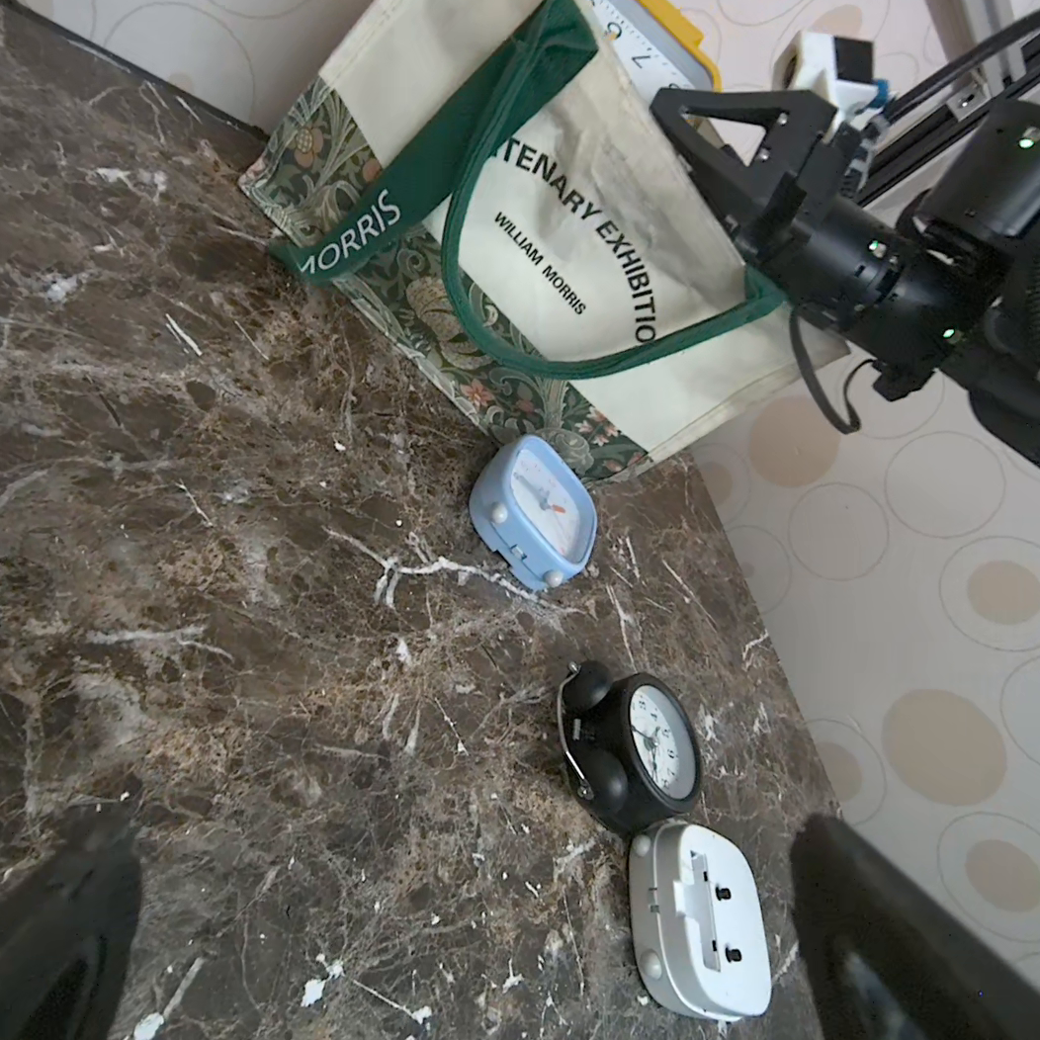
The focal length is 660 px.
For the blue alarm clock at (530, 506), the width is 0.10 metres.
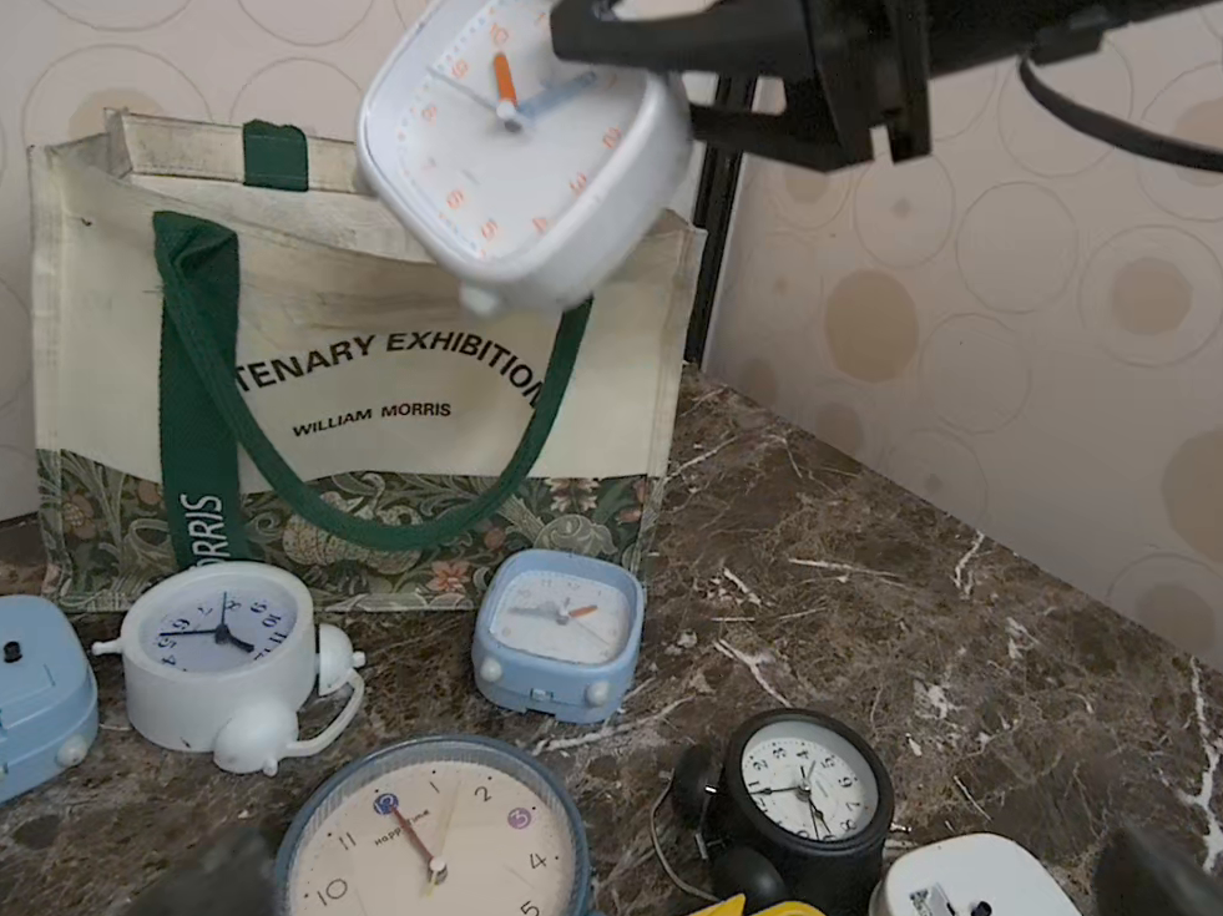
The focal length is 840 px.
For the pale grey-blue alarm clock at (559, 629), the width is 0.09 metres.
